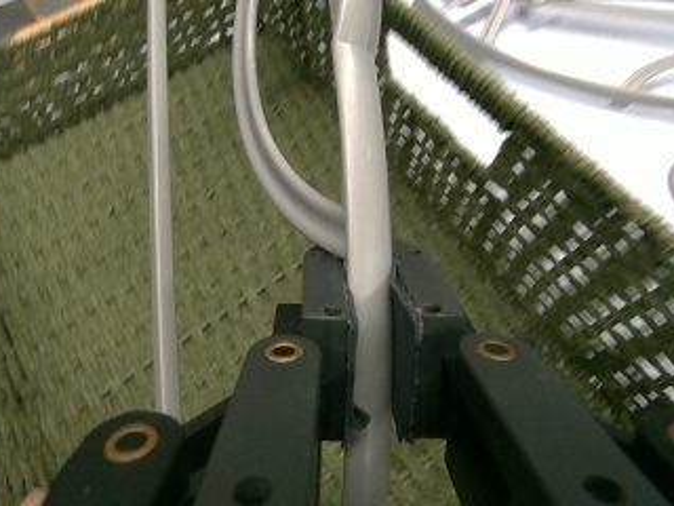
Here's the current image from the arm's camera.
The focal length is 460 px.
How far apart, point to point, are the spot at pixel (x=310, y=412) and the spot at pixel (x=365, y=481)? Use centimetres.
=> 3.6
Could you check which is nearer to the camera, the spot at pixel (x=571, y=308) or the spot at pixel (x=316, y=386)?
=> spot at pixel (x=316, y=386)
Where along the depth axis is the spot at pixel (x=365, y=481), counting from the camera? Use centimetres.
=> 8.6
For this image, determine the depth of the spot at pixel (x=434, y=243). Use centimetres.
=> 27.3
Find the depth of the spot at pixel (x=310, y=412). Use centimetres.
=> 6.0
